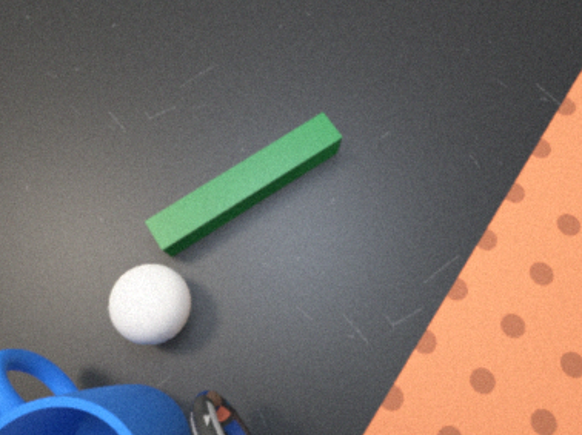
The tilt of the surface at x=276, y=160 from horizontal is 0°.
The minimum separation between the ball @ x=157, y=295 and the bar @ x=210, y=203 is 0.008 m.
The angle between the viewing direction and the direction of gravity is 16°.
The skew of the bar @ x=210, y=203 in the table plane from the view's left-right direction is 34°.
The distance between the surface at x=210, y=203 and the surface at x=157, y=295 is 0.061 m.
